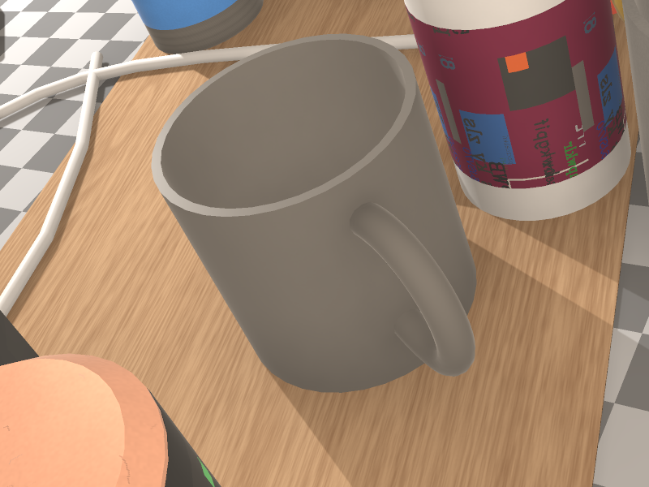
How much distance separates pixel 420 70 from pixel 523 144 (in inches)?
4.62

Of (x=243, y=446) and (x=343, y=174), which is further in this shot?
(x=243, y=446)

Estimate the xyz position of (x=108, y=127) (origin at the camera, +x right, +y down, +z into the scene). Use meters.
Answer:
(-0.104, -0.055, 0.455)

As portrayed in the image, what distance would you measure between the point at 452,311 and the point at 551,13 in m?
0.094

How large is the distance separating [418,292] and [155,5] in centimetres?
28.6

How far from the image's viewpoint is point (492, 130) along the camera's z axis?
296 mm

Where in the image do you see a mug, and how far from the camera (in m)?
[317, 236], 0.249 m

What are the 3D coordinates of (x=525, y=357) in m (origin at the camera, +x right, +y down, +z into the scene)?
(0.060, 0.034, 0.281)

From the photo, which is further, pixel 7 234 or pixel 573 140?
pixel 7 234

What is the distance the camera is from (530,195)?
1.021ft

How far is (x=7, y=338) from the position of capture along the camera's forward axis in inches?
11.69

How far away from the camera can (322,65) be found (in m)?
0.300

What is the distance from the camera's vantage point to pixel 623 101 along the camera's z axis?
31.1cm

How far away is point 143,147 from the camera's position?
43.2 centimetres

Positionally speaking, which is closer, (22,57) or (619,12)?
(619,12)

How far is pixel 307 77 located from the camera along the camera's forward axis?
0.305 meters

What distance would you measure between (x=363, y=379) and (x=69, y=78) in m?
0.279

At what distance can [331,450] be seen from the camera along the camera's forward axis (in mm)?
280
